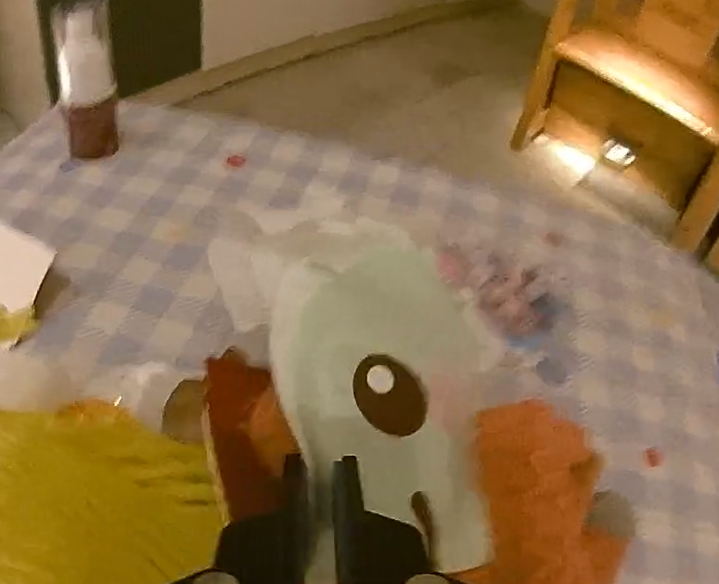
The picture puts the spot at x=454, y=500 at a depth of 148mm.
Out of the spot at x=491, y=55 and the spot at x=523, y=452, closest to the camera is the spot at x=523, y=452.
Measured from the camera, the closer of the spot at x=621, y=471 and the spot at x=363, y=46 is the spot at x=621, y=471.
The estimated depth of the spot at x=519, y=167 from the camera is 1227mm.
